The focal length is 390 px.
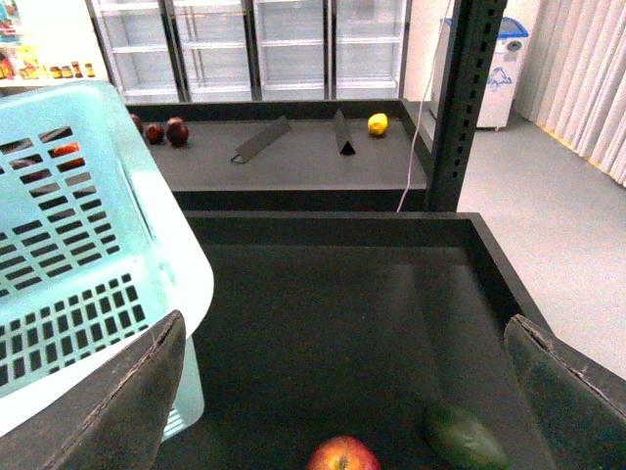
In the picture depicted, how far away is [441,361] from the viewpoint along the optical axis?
0.564m

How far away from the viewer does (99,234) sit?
399mm

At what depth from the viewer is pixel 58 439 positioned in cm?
6.0

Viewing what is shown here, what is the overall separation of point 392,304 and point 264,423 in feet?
0.957

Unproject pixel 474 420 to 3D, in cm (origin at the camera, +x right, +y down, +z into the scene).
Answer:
(18.0, 20.2, 43.1)

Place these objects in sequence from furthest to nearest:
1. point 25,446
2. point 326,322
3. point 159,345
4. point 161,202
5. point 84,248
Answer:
point 326,322 > point 84,248 > point 161,202 > point 159,345 > point 25,446

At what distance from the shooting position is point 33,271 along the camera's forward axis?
15.14 inches

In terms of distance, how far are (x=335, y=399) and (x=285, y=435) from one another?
8.0cm

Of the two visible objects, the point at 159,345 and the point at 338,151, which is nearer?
the point at 159,345

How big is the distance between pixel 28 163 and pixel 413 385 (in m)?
0.504

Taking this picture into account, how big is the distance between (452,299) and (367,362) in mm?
211

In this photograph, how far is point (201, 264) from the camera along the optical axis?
188 mm

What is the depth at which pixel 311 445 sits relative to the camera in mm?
463

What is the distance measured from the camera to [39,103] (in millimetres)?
312

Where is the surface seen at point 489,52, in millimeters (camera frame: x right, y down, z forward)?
(278, -295, 609)

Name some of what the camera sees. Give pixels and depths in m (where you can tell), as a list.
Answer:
- dull green oval fruit (465,435): 0.419 m
- shallow black tray (342,295)

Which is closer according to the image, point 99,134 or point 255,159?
point 99,134

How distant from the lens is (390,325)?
0.625 metres
